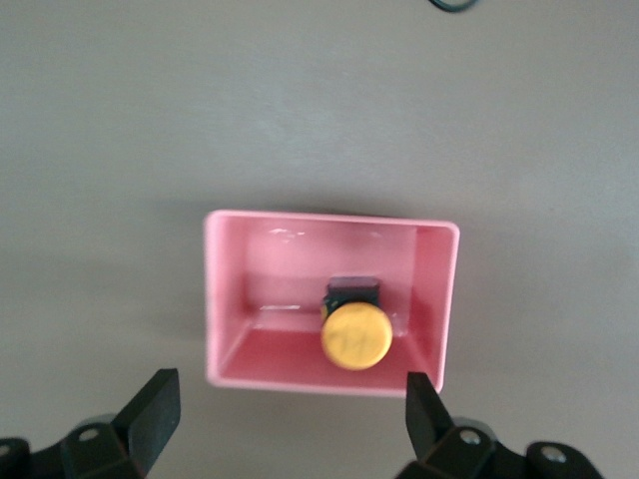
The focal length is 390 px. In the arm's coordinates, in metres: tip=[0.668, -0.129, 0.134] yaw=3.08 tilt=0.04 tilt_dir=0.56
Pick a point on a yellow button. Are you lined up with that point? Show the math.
Yellow button: pixel (357, 331)
Going straight down, the gripper lands at: (311, 293)
Error right in the picture ≈ 0.030 m
Error up in the picture ≈ -0.001 m
Picture right, in the arm's axes = (cos(yaw), sin(yaw)) = (cos(3.08), sin(3.08)) = (-0.998, 0.062)
Picture up, in the arm's axes = (-sin(yaw), cos(yaw)) = (-0.062, -0.998)
Move = error right · picture right + error up · picture up = 0.030 · (-0.998, 0.062) + (-0.001) · (-0.062, -0.998) = (-0.030, 0.003) m
New position = tip + move = (0.668, -0.129) + (-0.030, 0.003) = (0.638, -0.126) m
Distance to move = √((-0.030)² + 0.003²) = 0.030 m
Lined up (within 0.02 m)? 0.030 ≥ 0.02, so no
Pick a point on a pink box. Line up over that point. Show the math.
Pink box: pixel (272, 261)
Going straight down, the gripper lands at: (311, 293)
Error right in the picture ≈ -0.030 m
Error up in the picture ≈ 0.025 m
Picture right, in the arm's axes = (cos(yaw), sin(yaw)) = (cos(3.08), sin(3.08)) = (-0.998, 0.062)
Picture up, in the arm's axes = (-sin(yaw), cos(yaw)) = (-0.062, -0.998)
Move = error right · picture right + error up · picture up = -0.030 · (-0.998, 0.062) + 0.025 · (-0.062, -0.998) = (0.028, -0.027) m
New position = tip + move = (0.668, -0.129) + (0.028, -0.027) = (0.696, -0.156) m
Distance to move = √(0.028² + (-0.027)²) = 0.039 m
Lined up to begin with (within 0.02 m)? 0.039 ≥ 0.02, so no
